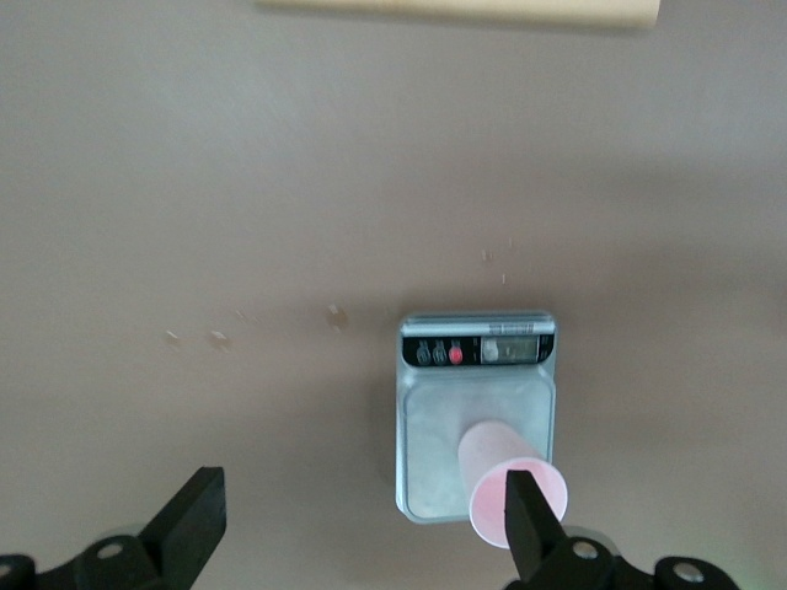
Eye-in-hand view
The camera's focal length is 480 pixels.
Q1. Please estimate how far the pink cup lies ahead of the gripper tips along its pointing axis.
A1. 0.204 m

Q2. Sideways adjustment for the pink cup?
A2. right 0.086 m

